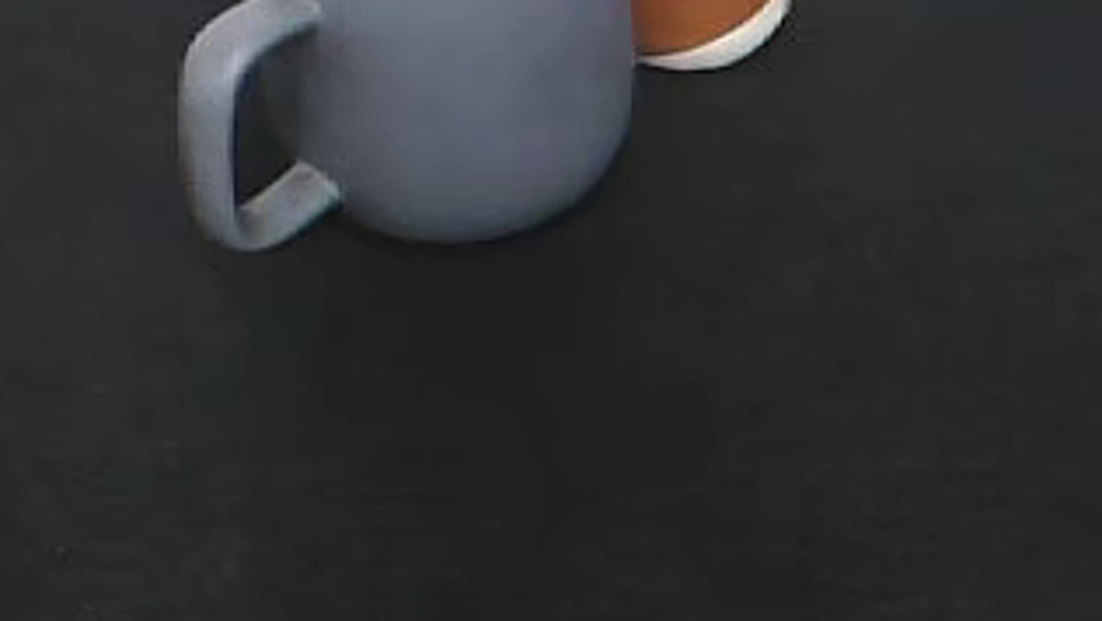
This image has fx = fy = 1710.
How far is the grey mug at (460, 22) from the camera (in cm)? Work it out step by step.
Physical size: about 7.7 cm
Edges: (210, 22), (629, 22)
Size in pixels = 629 - 210 = 419 px
Distance = focal length * physical size / size in pixels = 1710 * 7.7 / 419 = 31.4 cm
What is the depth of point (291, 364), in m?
0.313
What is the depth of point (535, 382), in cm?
30.7
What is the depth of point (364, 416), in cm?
30.5
